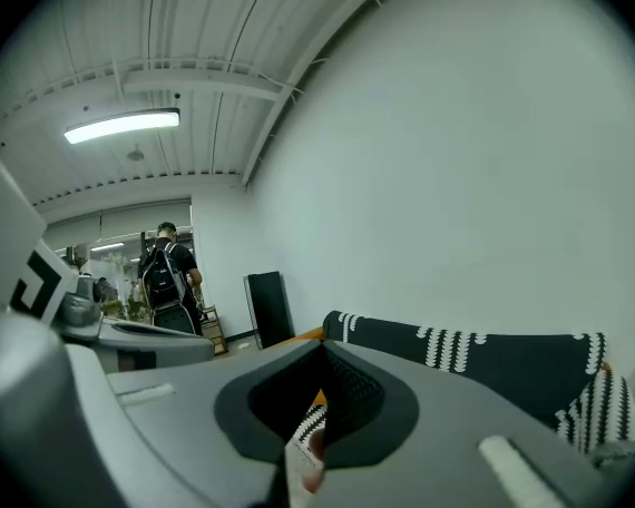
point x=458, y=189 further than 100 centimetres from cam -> no
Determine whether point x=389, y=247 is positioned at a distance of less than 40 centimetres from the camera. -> no
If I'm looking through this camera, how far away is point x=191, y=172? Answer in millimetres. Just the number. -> 2368
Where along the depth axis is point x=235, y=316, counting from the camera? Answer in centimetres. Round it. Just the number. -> 255
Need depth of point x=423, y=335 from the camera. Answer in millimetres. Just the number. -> 641
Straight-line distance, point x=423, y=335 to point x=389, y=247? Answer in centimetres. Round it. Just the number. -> 46
